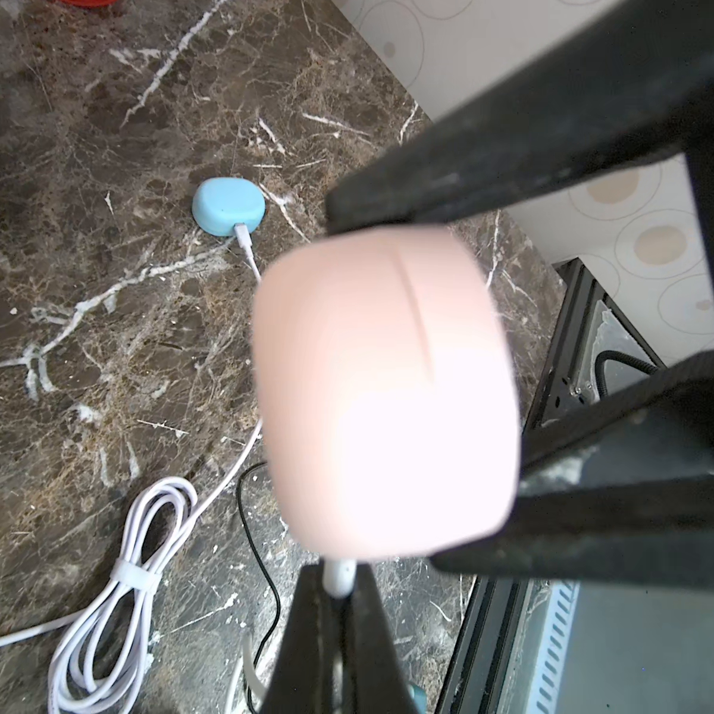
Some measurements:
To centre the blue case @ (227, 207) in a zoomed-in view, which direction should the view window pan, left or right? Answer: left
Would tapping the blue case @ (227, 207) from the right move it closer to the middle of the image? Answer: no
